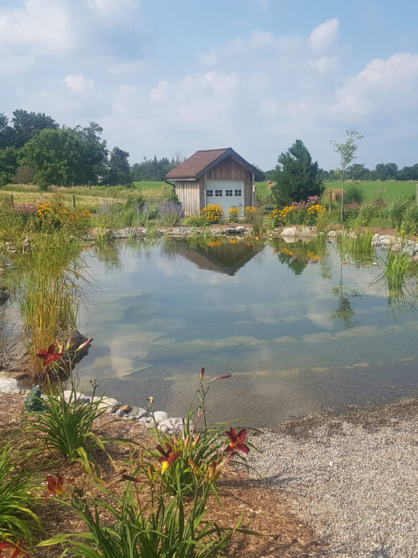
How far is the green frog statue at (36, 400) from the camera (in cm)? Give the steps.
Edge pixels: (35, 384), (36, 412)
Actual span ≈ 19.8 cm
Apparent span = √((36 − 35)² + (412 − 384)²) = 28 px
Focal length ≈ 500 px
Depth = focal length × actual span / apparent span = 500 × 19.8 / 28 = 353.6 cm
